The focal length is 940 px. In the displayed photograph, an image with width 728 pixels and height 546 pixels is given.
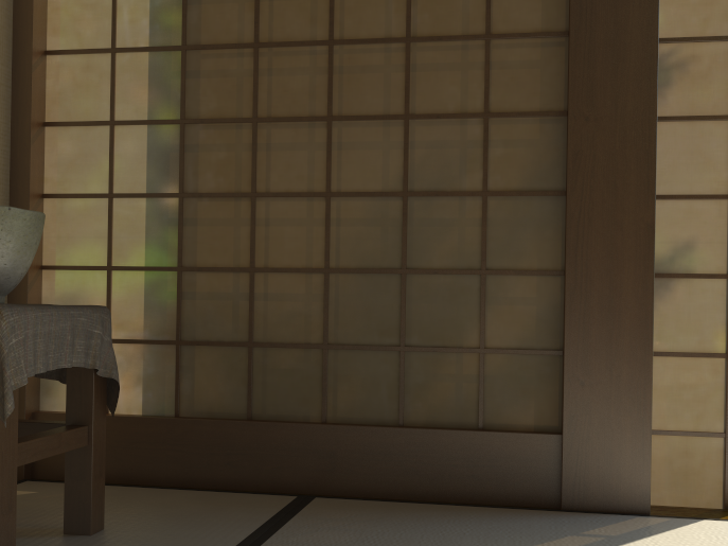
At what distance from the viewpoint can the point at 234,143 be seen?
3.16 m

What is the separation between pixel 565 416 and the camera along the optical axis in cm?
285

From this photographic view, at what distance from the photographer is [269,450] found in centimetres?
305

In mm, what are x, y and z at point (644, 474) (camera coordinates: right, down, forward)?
(839, 602, 2804)

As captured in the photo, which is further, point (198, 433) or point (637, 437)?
point (198, 433)

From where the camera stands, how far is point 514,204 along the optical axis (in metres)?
3.00

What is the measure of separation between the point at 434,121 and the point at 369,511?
1.25m

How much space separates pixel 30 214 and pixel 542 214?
1.55 metres

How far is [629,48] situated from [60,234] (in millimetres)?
1972

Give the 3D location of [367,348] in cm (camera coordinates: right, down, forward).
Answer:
(1, 25, 305)

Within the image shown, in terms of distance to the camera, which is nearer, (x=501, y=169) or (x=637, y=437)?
(x=637, y=437)

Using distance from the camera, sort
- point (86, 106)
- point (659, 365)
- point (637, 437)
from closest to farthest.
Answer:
point (637, 437) < point (659, 365) < point (86, 106)

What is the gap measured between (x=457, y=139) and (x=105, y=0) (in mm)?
1318

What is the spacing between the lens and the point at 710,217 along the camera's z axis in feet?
9.84

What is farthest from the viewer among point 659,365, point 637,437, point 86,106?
point 86,106

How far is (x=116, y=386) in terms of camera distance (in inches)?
97.0

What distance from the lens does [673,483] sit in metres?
2.98

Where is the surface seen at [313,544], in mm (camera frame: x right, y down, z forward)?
(-128, 685, 2348)

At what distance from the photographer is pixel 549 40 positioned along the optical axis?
300 cm

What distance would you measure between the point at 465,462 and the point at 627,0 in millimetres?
1493

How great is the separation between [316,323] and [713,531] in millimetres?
1346

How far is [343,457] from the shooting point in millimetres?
3007

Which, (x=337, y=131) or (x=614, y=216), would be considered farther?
(x=337, y=131)
